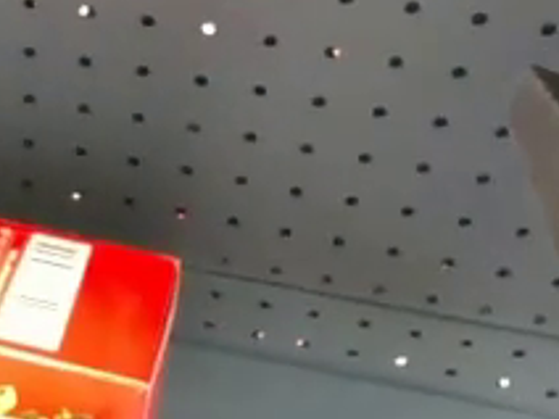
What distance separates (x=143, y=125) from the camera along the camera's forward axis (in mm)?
382

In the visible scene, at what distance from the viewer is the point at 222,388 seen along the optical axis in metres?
0.46

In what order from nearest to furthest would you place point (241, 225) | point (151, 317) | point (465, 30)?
point (151, 317) → point (465, 30) → point (241, 225)

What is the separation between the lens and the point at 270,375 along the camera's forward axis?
1.544ft

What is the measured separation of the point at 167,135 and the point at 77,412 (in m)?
0.15

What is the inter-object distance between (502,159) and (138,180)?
0.16 metres

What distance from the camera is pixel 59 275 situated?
29.1 cm

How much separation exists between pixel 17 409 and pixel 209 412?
17.5 centimetres

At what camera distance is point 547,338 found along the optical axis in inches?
17.82

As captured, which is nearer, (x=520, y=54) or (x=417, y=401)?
(x=520, y=54)

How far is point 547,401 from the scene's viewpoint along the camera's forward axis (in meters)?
0.48

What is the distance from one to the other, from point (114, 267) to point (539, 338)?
0.785ft

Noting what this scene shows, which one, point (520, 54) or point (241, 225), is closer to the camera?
point (520, 54)

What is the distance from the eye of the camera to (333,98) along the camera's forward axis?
0.37 metres

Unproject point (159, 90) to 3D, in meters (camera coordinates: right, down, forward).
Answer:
(-0.052, -0.051, 0.369)

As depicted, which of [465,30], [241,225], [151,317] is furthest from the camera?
[241,225]

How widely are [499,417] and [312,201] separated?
165 mm

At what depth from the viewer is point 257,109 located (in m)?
0.37

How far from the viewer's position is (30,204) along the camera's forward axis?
0.42 m

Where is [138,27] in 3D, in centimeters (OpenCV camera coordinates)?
(-5.8, -7.5, 34.8)

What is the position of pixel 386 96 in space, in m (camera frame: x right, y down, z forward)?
(0.042, -0.047, 0.365)

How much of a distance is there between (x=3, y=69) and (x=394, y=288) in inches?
8.38

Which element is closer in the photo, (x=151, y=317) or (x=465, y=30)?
(x=151, y=317)
